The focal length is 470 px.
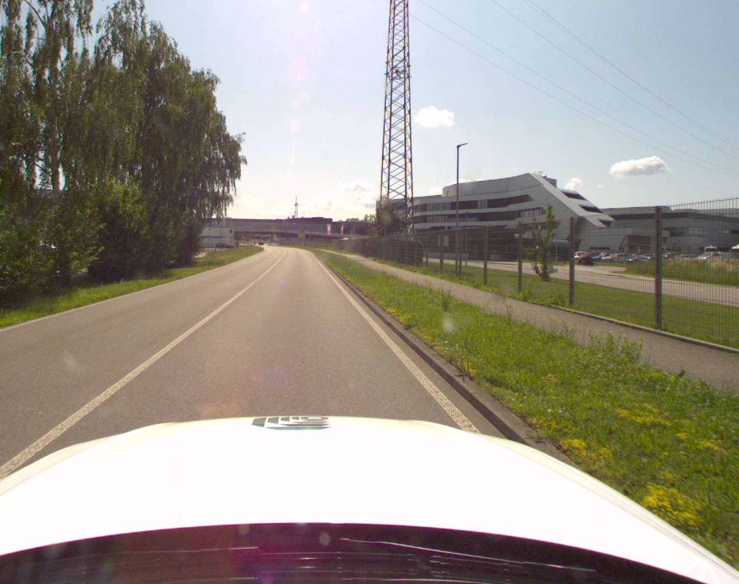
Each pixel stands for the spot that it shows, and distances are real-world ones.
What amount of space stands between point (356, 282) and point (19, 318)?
967cm

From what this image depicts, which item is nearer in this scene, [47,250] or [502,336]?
[502,336]

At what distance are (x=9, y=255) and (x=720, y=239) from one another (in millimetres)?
14115

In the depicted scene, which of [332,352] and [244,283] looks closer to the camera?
[332,352]

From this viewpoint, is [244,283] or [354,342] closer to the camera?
[354,342]

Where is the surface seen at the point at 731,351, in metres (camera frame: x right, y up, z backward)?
(4.58, -0.71, -7.24)

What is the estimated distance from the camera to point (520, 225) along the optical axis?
13628 millimetres

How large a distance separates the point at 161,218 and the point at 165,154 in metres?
6.66

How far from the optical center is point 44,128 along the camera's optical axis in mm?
13064

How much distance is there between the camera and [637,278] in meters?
9.24

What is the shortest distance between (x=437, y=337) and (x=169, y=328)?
464 centimetres

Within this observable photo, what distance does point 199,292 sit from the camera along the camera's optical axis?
46.4 ft

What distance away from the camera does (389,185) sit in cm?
6512

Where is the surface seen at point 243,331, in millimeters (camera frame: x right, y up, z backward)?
(-2199, -667, -7865)

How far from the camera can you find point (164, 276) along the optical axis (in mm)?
19536

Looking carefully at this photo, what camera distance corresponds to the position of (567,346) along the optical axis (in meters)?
6.73

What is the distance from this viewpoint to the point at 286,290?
14.6 meters

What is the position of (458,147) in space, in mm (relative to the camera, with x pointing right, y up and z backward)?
(4930, 8274, -27787)

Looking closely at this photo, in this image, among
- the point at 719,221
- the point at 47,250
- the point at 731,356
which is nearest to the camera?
the point at 731,356

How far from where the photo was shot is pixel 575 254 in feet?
36.6

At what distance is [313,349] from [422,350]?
1495mm

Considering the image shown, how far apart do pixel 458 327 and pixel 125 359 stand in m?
4.91

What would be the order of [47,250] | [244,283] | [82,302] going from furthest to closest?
[244,283] → [47,250] → [82,302]
